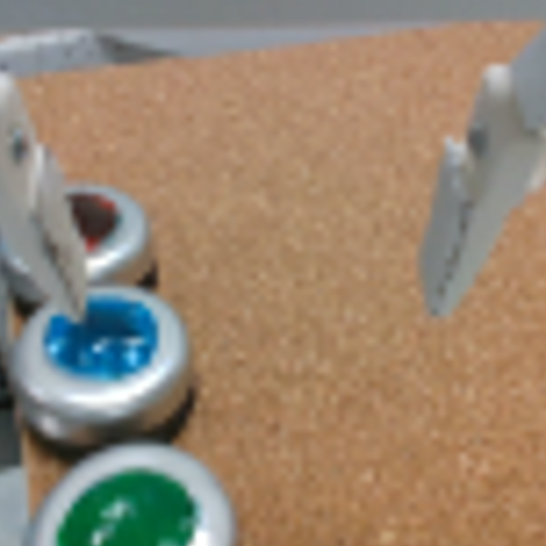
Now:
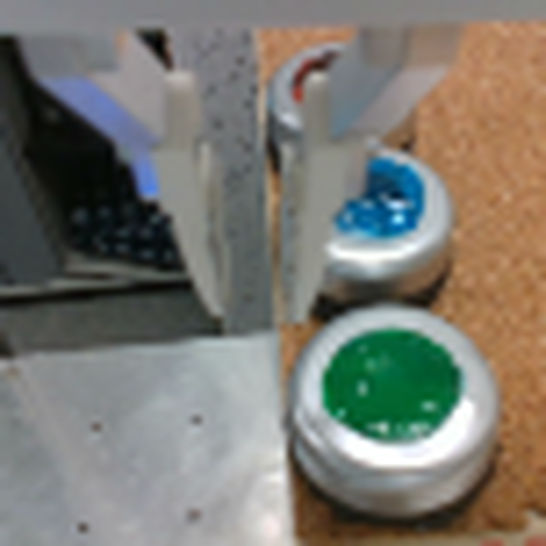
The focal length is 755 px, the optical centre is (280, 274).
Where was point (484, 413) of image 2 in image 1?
[218, 542]
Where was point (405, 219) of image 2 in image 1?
[140, 355]
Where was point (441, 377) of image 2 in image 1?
[176, 513]
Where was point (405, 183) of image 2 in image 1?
[138, 320]
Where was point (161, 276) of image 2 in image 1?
out of view
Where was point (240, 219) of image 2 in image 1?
hidden
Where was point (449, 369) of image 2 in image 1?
[183, 504]
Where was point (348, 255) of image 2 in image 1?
[84, 399]
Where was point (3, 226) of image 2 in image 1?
out of view
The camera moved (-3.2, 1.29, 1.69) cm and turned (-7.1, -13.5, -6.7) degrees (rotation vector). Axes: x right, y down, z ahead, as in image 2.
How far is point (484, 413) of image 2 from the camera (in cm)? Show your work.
Match in image 1: (218, 542)
Lens distortion: small
Without the rotation = (218, 542) rotated by (7.1, 13.5, 6.7) degrees = (371, 443)
Disparity in x = 371 − 484 = -113 px
Pixels from centre = 371 − 280 = 91 px
Depth = (focal length × move right − pixels from centre × move ahead) ÷ disparity = (755 × (-3.2) − 91 × 1.69) ÷ (-113) = (-2416 − 153.79) ÷ (-113) = -2569.79 ÷ (-113) = 22.7 cm
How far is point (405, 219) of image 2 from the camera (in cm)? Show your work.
Match in image 1: (140, 355)
Lens distortion: small
Without the rotation = (140, 355) rotated by (7.1, 13.5, 6.7) degrees = (317, 254)
Disparity in x = 317 − 405 = -88 px
Pixels from centre = 317 − 280 = 37 px
Depth = (focal length × move right − pixels from centre × move ahead) ÷ disparity = (755 × (-3.2) − 37 × 1.69) ÷ (-88) = (-2416 − 62.53) ÷ (-88) = -2478.53 ÷ (-88) = 28.2 cm
